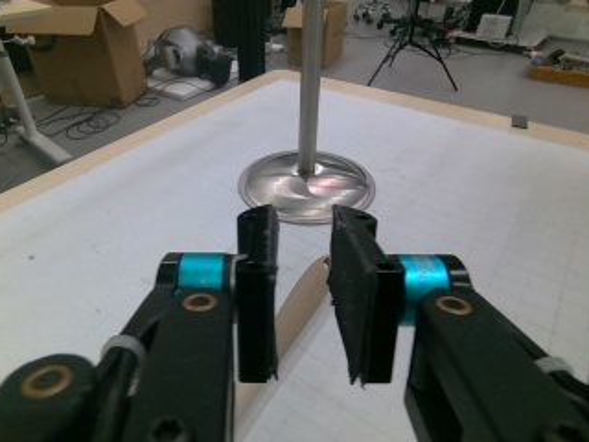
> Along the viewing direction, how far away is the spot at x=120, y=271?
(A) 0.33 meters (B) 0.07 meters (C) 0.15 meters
A
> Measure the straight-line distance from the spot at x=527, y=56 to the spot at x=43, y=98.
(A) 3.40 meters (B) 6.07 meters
A
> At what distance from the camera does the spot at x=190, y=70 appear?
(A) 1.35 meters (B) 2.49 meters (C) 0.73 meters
B
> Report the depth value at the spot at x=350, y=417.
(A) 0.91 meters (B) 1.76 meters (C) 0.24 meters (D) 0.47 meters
C
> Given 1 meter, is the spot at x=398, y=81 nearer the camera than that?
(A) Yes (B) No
B
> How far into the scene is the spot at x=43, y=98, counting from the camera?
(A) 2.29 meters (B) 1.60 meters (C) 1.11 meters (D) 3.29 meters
A
